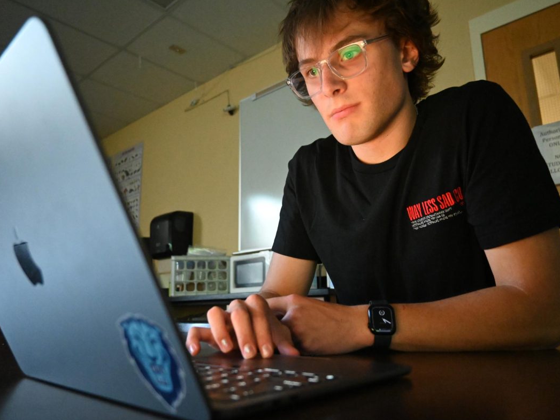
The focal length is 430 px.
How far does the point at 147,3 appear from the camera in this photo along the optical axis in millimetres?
2600

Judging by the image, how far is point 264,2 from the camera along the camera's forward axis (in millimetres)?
2585

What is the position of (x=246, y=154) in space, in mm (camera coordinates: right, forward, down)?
(-244, 3110, -401)

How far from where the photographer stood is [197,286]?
8.42 feet

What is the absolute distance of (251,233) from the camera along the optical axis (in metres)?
2.95

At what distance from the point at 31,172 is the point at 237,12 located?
2688 mm

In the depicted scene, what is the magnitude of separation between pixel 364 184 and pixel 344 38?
34cm

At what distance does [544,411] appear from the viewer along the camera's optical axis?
0.84ft

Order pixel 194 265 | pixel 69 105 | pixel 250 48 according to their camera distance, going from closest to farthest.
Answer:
pixel 69 105 < pixel 194 265 < pixel 250 48

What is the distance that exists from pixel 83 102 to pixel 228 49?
3.08 meters

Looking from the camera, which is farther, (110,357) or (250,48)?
(250,48)

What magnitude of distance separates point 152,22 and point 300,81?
205 cm

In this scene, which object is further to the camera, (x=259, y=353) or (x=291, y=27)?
(x=291, y=27)

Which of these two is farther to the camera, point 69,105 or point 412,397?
point 412,397

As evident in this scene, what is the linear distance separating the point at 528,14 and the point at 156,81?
8.81 ft

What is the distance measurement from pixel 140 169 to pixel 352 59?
3.52 meters

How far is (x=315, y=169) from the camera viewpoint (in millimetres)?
1134

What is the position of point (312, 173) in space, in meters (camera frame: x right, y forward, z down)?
(0.09, 1.14, -0.10)

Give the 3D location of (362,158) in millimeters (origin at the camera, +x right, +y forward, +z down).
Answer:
(205, 1046, -127)

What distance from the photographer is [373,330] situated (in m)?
0.57

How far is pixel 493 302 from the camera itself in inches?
24.3

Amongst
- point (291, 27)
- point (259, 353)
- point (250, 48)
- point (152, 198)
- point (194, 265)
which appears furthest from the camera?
point (152, 198)

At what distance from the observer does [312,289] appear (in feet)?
6.05
